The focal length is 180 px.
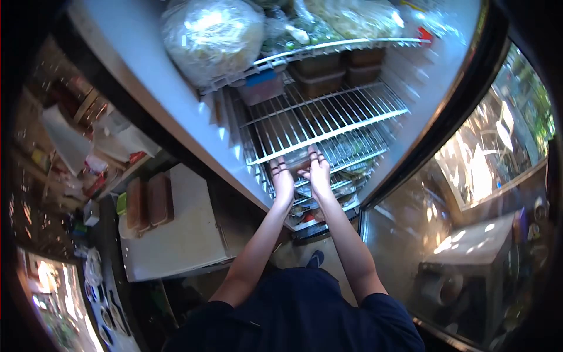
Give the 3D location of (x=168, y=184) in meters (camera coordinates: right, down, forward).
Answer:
(-0.598, 0.017, 0.794)

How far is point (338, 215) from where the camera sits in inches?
16.42

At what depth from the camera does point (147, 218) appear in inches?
26.78

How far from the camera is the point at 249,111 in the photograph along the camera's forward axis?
0.46 metres

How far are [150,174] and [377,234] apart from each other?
1.44m

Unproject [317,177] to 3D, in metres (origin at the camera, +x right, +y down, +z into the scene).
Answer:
(0.083, -0.007, 0.445)

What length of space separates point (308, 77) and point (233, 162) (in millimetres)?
256

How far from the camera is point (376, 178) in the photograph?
78.1 cm

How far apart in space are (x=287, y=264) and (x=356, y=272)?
113.9 cm

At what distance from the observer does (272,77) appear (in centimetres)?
36.3

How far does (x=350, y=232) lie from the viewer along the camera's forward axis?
1.323ft

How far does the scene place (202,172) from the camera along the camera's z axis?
232 millimetres

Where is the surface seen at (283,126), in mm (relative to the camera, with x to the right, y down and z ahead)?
(-2, -129, 416)

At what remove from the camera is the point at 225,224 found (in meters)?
0.76

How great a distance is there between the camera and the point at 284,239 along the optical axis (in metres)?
1.48
